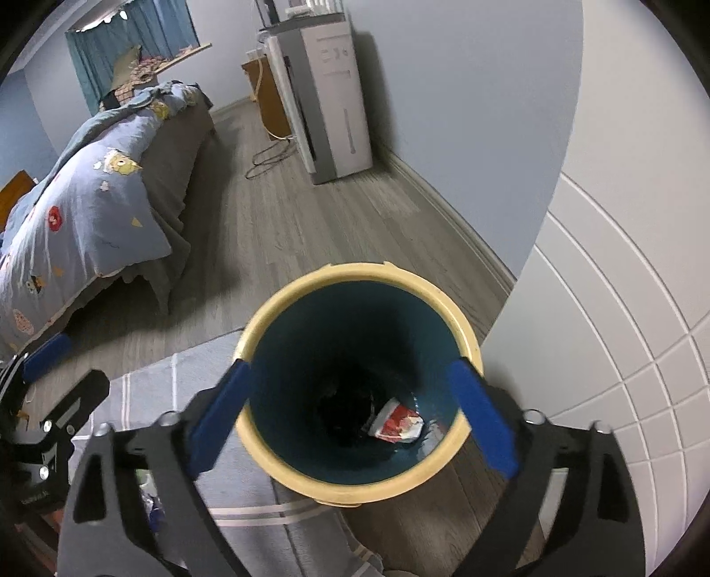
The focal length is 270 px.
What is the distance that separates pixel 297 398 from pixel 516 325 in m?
0.329

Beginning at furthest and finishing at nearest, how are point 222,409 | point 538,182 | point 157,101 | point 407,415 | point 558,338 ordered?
point 157,101, point 407,415, point 538,182, point 558,338, point 222,409

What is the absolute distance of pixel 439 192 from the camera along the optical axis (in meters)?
0.671

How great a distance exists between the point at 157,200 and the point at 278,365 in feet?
2.310

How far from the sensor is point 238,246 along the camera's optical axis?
80.7 centimetres

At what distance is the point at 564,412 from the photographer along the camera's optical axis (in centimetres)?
22.5

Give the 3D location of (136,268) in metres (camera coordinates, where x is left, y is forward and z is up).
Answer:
(0.629, 0.616, 0.066)

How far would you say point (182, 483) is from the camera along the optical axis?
4.3 cm

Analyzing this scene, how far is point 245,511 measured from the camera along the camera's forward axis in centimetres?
20.4

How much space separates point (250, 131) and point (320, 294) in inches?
68.89

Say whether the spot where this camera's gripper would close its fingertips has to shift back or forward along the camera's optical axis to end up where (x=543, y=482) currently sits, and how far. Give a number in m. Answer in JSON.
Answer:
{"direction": "back", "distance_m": 0.088}

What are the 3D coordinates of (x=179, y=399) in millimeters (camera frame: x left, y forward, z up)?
(231, 293, -145)

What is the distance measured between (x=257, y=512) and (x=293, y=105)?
94.0 cm

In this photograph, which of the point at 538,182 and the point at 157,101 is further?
the point at 157,101

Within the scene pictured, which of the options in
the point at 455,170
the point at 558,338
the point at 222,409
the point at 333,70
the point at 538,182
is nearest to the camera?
the point at 222,409

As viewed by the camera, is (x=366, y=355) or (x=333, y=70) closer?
(x=366, y=355)

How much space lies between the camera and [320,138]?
0.796 meters

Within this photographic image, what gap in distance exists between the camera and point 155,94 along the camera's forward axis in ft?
2.318

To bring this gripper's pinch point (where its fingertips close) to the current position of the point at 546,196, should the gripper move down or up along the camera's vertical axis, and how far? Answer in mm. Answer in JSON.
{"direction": "up", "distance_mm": 184}

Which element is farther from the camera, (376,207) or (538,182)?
(376,207)

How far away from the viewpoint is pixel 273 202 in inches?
36.12

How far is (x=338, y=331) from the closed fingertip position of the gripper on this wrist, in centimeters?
26.6

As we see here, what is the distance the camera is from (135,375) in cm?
32.3

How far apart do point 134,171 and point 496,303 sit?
2.987 ft

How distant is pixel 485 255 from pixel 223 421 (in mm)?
603

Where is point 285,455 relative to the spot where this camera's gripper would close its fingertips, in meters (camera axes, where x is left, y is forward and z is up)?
(0.069, 0.111, -0.133)

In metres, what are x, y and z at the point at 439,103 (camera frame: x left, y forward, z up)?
(-0.195, 0.474, 0.411)
